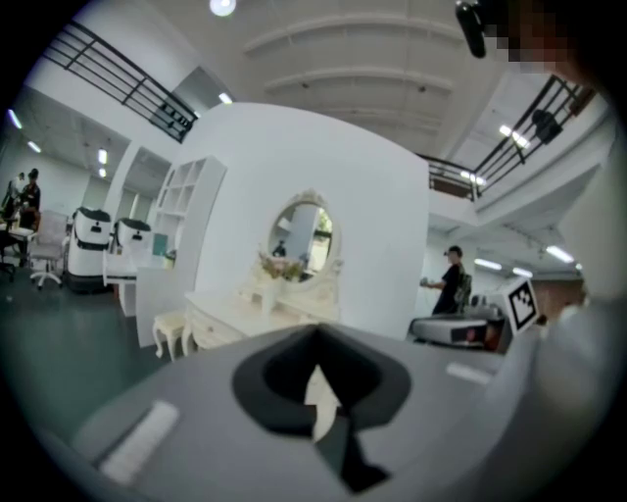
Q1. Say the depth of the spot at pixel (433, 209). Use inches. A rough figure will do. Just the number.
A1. 94

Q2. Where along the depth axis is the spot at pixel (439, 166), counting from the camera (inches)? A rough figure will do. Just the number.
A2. 101

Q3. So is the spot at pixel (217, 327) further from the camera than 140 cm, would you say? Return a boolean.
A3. False

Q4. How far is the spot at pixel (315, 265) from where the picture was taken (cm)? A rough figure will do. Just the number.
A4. 102

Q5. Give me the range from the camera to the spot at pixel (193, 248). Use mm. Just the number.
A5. 1206

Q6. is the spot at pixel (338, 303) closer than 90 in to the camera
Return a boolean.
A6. True

